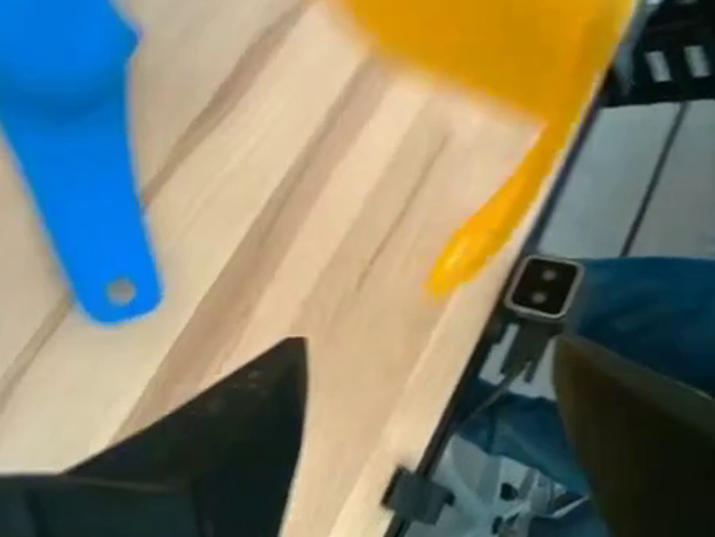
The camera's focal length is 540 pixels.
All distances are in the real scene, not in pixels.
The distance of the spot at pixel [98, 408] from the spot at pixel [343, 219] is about one hundred forty-one millimetres.
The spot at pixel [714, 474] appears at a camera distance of sixty millimetres.
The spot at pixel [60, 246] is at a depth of one hundred ninety-six millimetres.
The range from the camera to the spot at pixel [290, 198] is two hundred sixty millimetres.
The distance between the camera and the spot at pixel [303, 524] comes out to two hundred eighty-nine millimetres.
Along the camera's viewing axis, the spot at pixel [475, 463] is one thousand six hundred eighteen millimetres out.
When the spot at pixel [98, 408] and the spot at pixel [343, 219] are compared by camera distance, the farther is the spot at pixel [343, 219].
